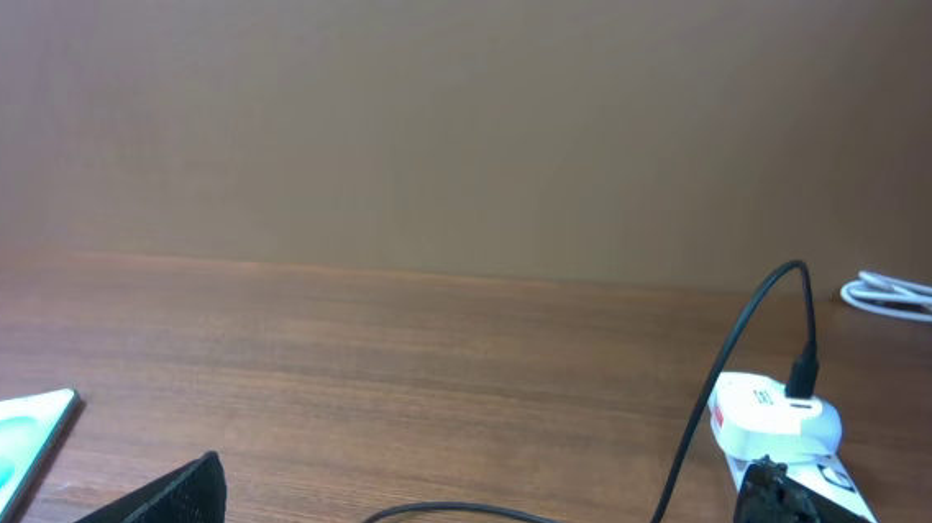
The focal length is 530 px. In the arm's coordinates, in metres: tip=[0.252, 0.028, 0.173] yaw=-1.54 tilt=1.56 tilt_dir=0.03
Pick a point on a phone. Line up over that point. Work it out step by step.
Phone: at (12, 427)
Going straight down, the gripper lands: below the picture
Gap right in the picture ≈ -0.333 m
Gap up in the picture ≈ 0.223 m
Picture right, in the arm's axes = (cos(yaw), sin(yaw)) = (cos(-1.54), sin(-1.54)) = (0.031, -1.000)
Picture up, in the arm's axes = (-sin(yaw), cos(yaw)) = (1.000, 0.031)
Move = gap right × picture right + gap up × picture up = -0.333 × (0.031, -1.000) + 0.223 × (1.000, 0.031) = (0.213, 0.340) m
Goal = tip + move = (0.252, 0.028) + (0.213, 0.340) = (0.465, 0.368) m
Distance to move = √(0.213² + 0.340²) = 0.401 m
Lined up to begin with (within 0.02 m)? 0.401 ≥ 0.02, so no
